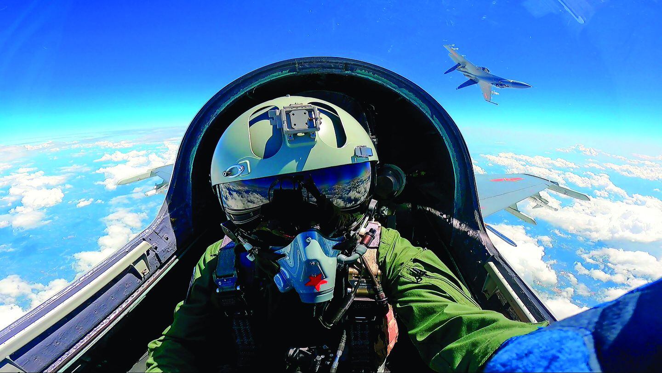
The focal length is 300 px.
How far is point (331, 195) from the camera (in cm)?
49.7
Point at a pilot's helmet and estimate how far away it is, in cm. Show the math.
Location: (294, 171)
Edge pixels: (212, 181), (376, 160)
Apparent size = sqrt((376 - 212)^2 + (181 - 160)^2) = 165 px
Real size ≈ 27.0 cm
Depth = focal length * real size / apparent size = 300 * 27.0 / 165 = 49.1 cm
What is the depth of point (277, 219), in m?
0.485
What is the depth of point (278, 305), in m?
0.542
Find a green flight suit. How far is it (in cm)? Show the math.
Location: (405, 291)
Edge pixels: (150, 344), (544, 324)
Apparent size = sqrt((544 - 150)^2 + (344 - 324)^2) = 395 px
Real size ≈ 61.6 cm
Depth = focal length * real size / apparent size = 300 * 61.6 / 395 = 46.8 cm
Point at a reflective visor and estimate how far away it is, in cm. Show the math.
Location: (323, 179)
Edge pixels: (220, 195), (370, 180)
Apparent size = sqrt((370 - 220)^2 + (195 - 180)^2) = 151 px
Real size ≈ 24.7 cm
Depth = focal length * real size / apparent size = 300 * 24.7 / 151 = 49.1 cm
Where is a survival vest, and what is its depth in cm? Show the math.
Location: (356, 323)
Edge pixels: (219, 299), (396, 336)
Apparent size = sqrt((396 - 219)^2 + (336 - 299)^2) = 181 px
Real size ≈ 31.5 cm
Depth = focal length * real size / apparent size = 300 * 31.5 / 181 = 52.2 cm
